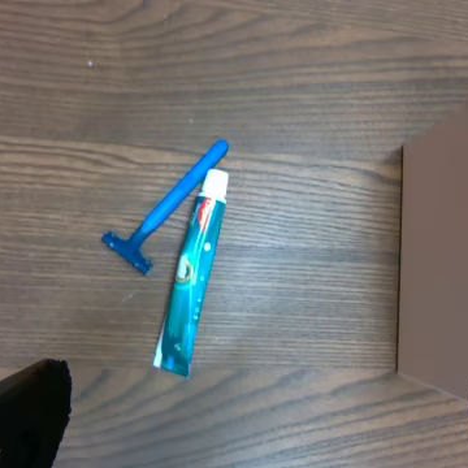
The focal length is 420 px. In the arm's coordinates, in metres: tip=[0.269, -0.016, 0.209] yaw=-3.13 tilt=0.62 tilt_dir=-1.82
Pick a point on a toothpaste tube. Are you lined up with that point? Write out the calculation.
Toothpaste tube: pixel (177, 339)
Going straight down, the gripper lands at: (213, 323)
Error right in the picture: about -0.025 m
Error up in the picture: about -0.010 m
Picture right, in the arm's axes = (cos(yaw), sin(yaw)) = (cos(-3.13), sin(-3.13)) = (-1.000, -0.012)
Picture up, in the arm's axes = (-sin(yaw), cos(yaw)) = (0.012, -1.000)
Move = error right * picture right + error up * picture up = -0.025 * (-1.000, -0.012) + (-0.010) * (0.012, -1.000) = (0.025, 0.010) m
New position = tip + move = (0.269, -0.016) + (0.025, 0.010) = (0.294, -0.006) m
Length of the move = sqrt(0.025^2 + 0.010^2) = 0.027 m
Lined up (within 0.02 m)? 0.027 >= 0.02, so no
